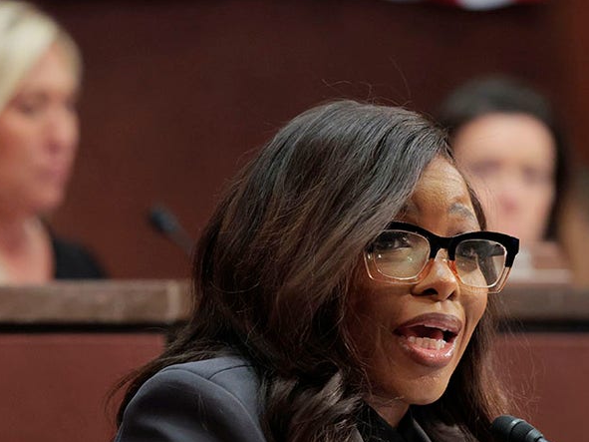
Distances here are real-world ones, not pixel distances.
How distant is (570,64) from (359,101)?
7.76 metres

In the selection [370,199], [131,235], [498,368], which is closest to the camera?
[370,199]

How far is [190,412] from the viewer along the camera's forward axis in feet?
12.3

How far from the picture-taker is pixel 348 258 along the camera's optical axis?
391 centimetres

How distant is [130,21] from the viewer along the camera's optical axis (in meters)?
11.2

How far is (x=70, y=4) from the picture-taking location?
434 inches

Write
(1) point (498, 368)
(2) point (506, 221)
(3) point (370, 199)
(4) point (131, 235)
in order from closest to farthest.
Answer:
(3) point (370, 199) < (1) point (498, 368) < (2) point (506, 221) < (4) point (131, 235)

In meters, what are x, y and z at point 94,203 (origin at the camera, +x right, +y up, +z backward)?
(-0.70, 0.06, -11.23)

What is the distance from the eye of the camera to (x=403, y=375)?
13.3 ft

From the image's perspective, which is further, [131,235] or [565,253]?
[131,235]

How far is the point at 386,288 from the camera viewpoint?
4.00 metres

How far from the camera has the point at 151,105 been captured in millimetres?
11367

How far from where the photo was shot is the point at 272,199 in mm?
4059

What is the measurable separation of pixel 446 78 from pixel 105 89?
4.75 ft

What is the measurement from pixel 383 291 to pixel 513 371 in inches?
77.9

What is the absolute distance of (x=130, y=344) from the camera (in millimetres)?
5780

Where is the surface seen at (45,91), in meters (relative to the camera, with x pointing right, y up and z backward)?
(-0.59, 0.31, -7.68)

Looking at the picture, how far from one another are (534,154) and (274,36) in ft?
10.9

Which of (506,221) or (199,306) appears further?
(506,221)

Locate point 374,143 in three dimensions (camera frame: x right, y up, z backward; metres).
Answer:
(0.10, 0.10, -4.06)

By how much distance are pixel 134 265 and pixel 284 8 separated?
1.10m

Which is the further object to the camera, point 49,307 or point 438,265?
point 49,307

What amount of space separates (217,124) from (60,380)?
587 centimetres
